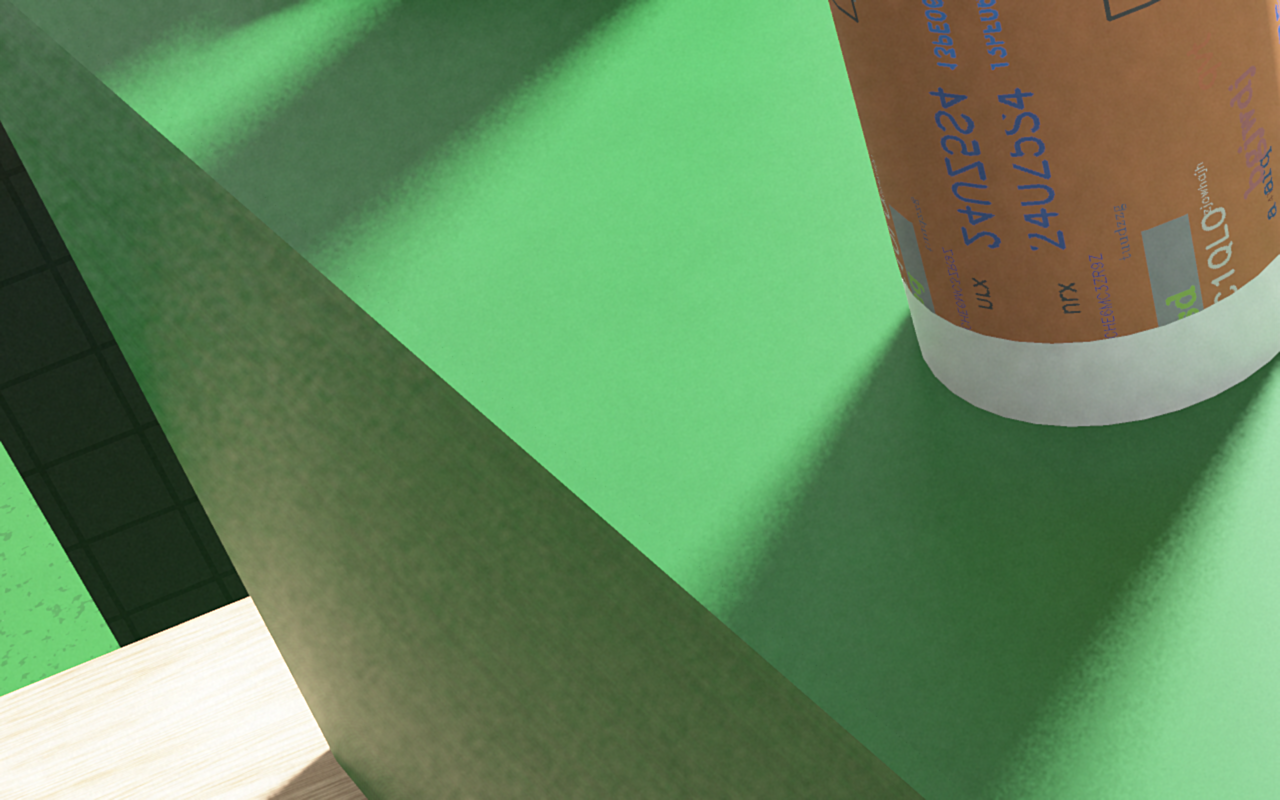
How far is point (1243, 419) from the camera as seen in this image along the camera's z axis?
32.2 cm

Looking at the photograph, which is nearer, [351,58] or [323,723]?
[351,58]

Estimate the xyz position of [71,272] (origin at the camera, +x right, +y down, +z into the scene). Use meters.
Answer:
(-0.288, -0.065, 1.209)

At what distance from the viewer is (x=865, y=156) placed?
396 millimetres

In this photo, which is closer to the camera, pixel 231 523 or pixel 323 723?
pixel 231 523

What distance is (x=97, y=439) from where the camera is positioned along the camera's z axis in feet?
4.16

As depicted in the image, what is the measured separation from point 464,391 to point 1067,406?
99 mm

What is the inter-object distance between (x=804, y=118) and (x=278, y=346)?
0.441 feet

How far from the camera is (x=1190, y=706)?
0.29 m

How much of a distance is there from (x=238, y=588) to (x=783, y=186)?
39.02 inches

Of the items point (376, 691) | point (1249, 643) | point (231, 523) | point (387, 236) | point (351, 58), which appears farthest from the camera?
point (231, 523)

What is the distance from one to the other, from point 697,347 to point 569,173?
0.06m

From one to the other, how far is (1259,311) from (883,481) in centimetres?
5.6

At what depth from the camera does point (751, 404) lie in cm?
35.4

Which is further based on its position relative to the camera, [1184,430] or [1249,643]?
[1184,430]

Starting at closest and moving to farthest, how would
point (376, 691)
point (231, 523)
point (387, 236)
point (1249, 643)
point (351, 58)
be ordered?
point (1249, 643) → point (387, 236) → point (351, 58) → point (376, 691) → point (231, 523)

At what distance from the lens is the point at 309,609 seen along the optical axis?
2.198 ft

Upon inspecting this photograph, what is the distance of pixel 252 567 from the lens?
0.73 meters

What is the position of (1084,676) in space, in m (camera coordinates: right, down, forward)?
(0.055, 0.034, 0.294)

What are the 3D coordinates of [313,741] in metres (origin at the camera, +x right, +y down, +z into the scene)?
(-0.115, 0.120, 0.837)

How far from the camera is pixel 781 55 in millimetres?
429

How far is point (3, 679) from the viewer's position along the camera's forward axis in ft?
6.25

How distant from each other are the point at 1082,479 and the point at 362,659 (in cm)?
34.5
